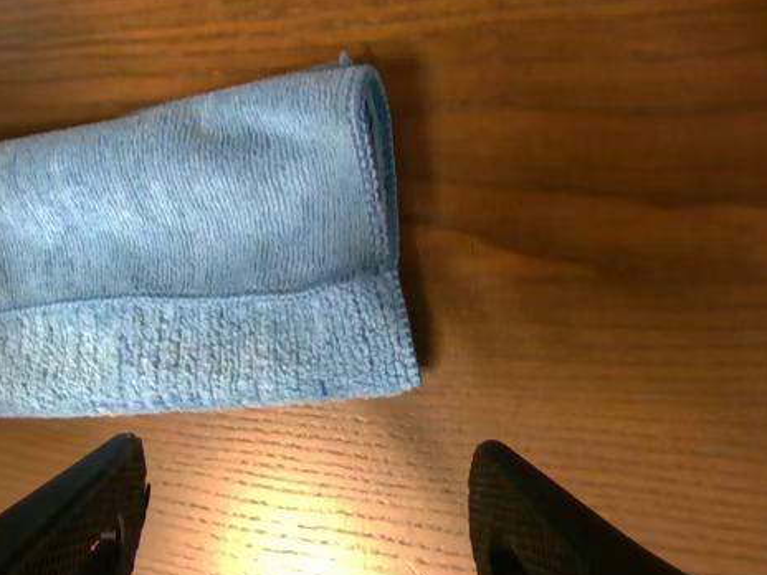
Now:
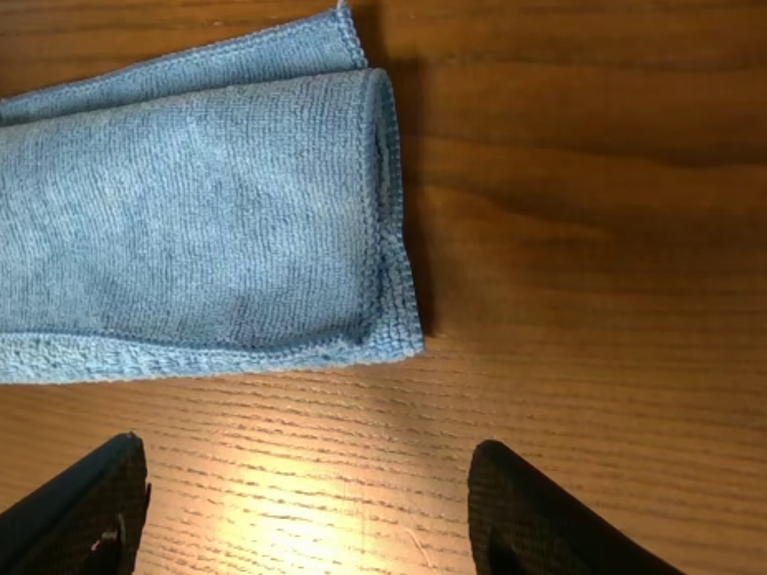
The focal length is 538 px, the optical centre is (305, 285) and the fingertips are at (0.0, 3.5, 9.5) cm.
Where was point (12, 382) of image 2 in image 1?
[16, 415]
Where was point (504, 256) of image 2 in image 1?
[497, 294]
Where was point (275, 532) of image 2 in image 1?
[278, 567]
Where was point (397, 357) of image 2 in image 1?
[395, 392]
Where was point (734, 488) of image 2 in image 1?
[727, 519]
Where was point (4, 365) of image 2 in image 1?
[10, 397]
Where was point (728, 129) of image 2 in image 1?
[704, 171]
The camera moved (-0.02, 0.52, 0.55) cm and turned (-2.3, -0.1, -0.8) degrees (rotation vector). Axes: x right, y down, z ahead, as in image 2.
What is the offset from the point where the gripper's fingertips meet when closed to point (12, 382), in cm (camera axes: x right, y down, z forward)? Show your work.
Same point in image 1: (16, 415)
Lens distortion: small, but there's too little parallax to triangulate reliably
Depth by eye ~ 20.4 cm
Right of the camera = (x - centre x) * depth / focal length = (12 - 305) * 20.4 / 538 = -11.1 cm
Down from the camera = (y - centre y) * depth / focal length = (382 - 285) * 20.4 / 538 = 3.7 cm
From the fingertips = (right, down, depth) - fingertips = (-11.1, 3.7, 20.4) - (0.0, 3.5, 9.5) = (-11.1, 0.2, 10.9) cm
Between the fingers? no
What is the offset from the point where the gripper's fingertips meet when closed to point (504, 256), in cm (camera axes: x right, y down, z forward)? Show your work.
Same point in image 1: (497, 294)
Lens distortion: small
Corrected for the turn = (497, 294) rotated by (2.3, 0.1, 0.8) degrees = (498, 275)
Parallax in y = 275 - 256 = 19 px
Pixels from centre = 275 - 285 = -10 px
Depth = (focal length * move down - pixels from centre * move ahead) / parallax = (538 * 0.52 - (-10) * 0.55) / 19 = (279.76 - (-5.5)) / 19 = 285.26 / 19 = 15.0 cm
Right of the camera = (x - centre x) * depth / focal length = (504 - 305) * 15.0 / 538 = 5.5 cm
Down from the camera = (y - centre y) * depth / focal length = (256 - 285) * 15.0 / 538 = -0.8 cm
From the fingertips = (right, down, depth) - fingertips = (5.5, -0.8, 15.0) - (0.0, 3.5, 9.5) = (5.5, -4.3, 5.5) cm
Between the fingers? no
